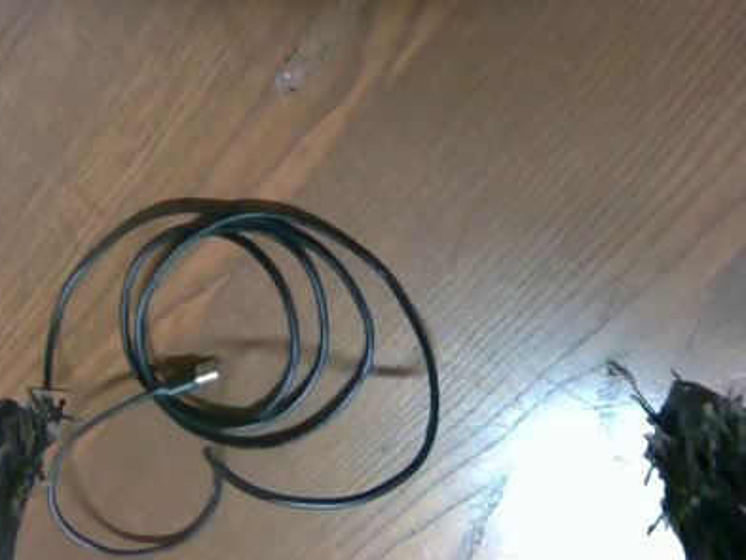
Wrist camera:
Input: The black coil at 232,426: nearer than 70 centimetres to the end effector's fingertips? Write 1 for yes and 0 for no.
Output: 1
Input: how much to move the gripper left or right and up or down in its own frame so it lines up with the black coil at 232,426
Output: left: 5.7 centimetres / down: 17.3 centimetres
